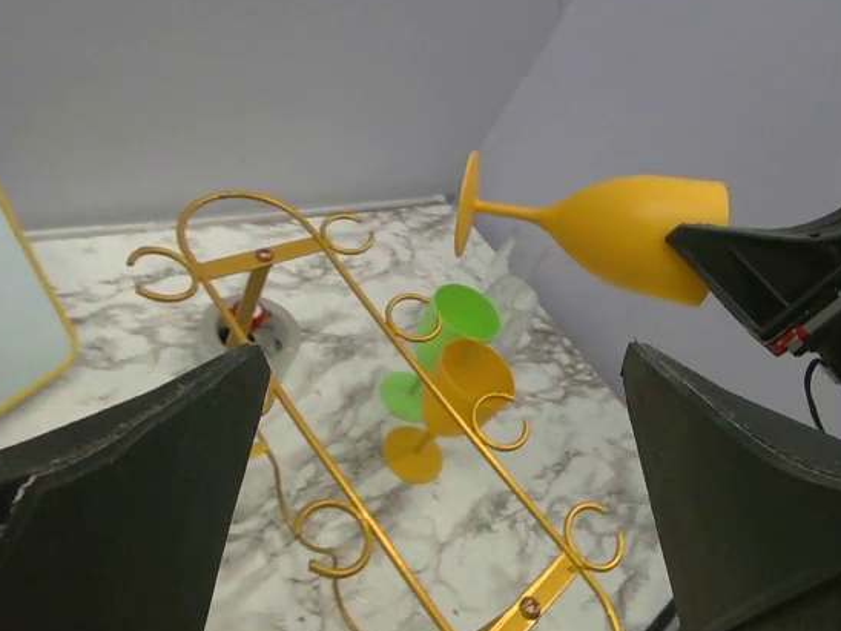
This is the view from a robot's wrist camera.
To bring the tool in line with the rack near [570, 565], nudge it right.
